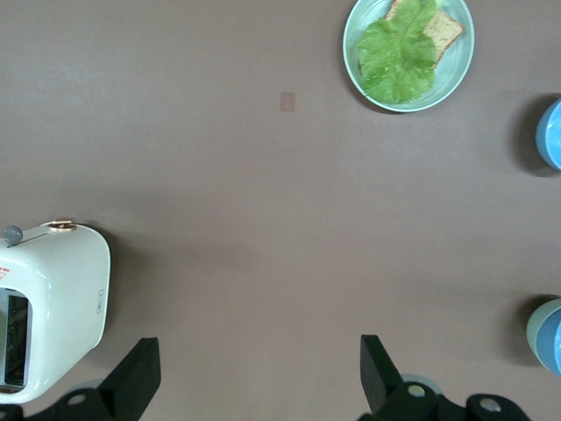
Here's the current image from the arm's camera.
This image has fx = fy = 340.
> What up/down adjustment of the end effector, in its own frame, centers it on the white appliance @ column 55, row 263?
30 millimetres down
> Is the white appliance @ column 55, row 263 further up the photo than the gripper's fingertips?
Yes
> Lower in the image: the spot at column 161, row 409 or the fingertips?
The spot at column 161, row 409
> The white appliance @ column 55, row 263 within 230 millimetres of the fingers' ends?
No
